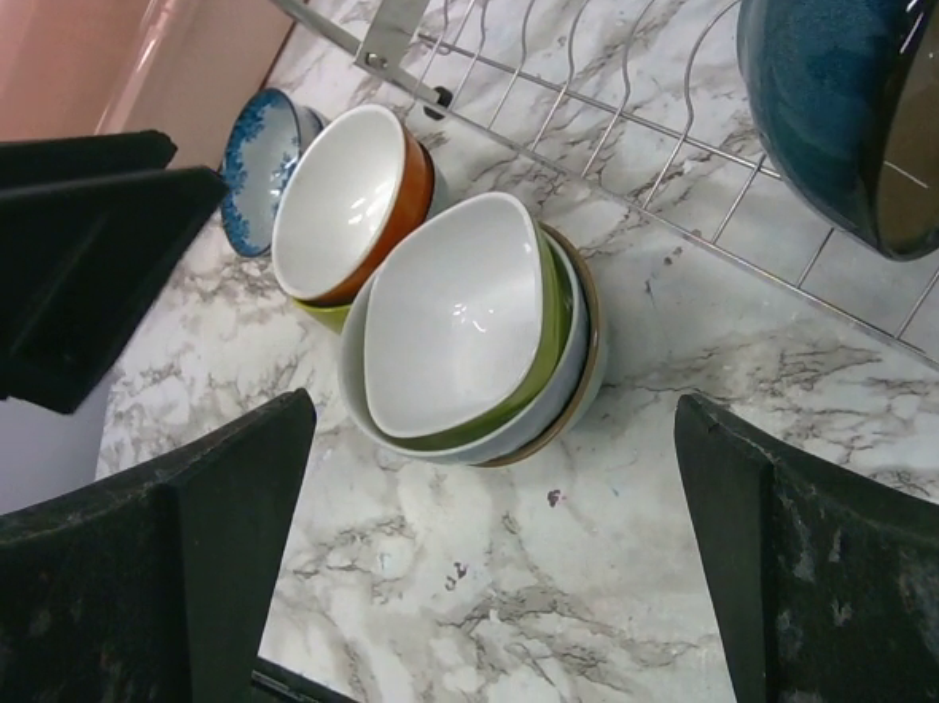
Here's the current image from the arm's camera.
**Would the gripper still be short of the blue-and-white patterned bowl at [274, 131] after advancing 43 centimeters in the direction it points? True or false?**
False.

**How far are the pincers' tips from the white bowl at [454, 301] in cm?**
Roughly 17.2 centimeters.

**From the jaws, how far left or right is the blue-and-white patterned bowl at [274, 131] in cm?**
Left 17.3 centimeters.

